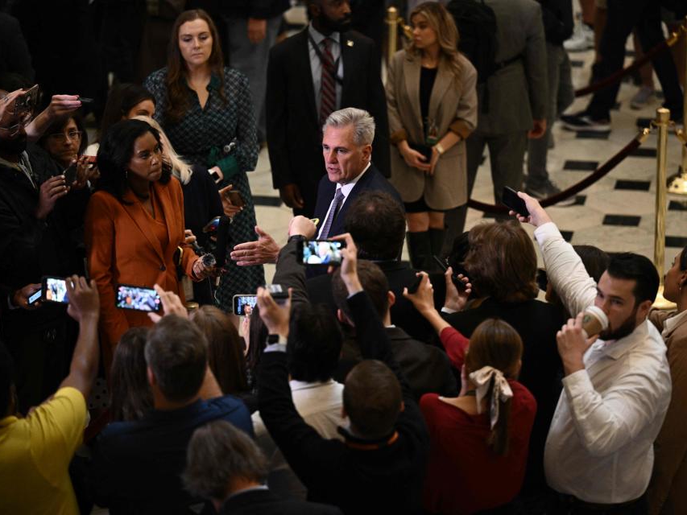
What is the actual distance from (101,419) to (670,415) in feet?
9.32

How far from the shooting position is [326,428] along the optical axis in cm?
722

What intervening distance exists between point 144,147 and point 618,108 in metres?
11.0

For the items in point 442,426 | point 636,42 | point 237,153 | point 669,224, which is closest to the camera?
point 442,426

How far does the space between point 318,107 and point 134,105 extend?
209cm

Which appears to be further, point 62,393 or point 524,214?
point 524,214

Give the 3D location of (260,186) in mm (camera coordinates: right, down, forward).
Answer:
(-633, -544, 17378)

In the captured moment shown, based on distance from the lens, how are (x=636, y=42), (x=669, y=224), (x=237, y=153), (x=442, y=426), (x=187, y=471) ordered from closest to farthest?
(x=187, y=471), (x=442, y=426), (x=237, y=153), (x=669, y=224), (x=636, y=42)

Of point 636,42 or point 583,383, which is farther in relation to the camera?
point 636,42

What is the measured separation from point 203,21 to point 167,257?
2.53 metres

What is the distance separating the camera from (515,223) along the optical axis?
8927 millimetres

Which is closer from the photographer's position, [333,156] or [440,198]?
[333,156]

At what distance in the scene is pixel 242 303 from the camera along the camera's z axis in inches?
351

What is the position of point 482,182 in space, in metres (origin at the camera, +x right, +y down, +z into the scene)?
(1.06, -0.58, 17.48)

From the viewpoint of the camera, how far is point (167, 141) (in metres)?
10.9

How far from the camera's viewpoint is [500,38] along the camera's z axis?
1433 centimetres

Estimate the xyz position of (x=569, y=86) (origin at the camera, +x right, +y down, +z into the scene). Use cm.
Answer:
(177, -134, 1785)

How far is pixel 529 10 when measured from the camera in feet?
47.1

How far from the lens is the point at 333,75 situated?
13071 mm

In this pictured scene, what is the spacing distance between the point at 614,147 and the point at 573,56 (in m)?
4.26

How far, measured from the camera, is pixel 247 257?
9.69 metres

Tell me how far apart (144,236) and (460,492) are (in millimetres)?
2679

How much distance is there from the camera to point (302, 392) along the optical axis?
7270 millimetres
